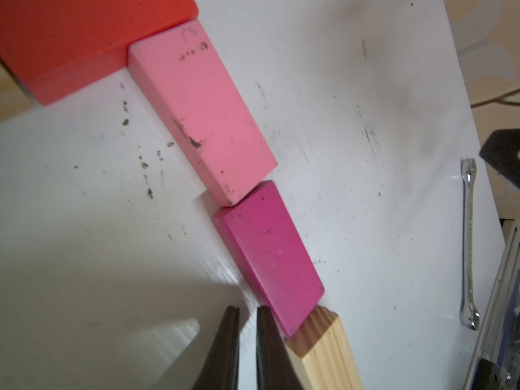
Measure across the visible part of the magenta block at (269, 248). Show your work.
Physical span ≈ 6.3 cm
Opposite edges: (242, 199), (306, 317)
Apparent span = √((306 − 242)² + (317 − 199)²) = 134 px
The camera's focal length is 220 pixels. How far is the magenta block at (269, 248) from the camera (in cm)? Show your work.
Depth = focal length × physical span / apparent span = 220 × 6.3 / 134 = 10.3 cm
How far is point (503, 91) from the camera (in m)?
0.274
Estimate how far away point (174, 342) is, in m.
0.084
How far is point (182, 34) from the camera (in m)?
0.078
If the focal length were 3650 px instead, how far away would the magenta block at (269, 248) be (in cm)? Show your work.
Depth = focal length × physical span / apparent span = 3650 × 6.3 / 134 = 171.6 cm
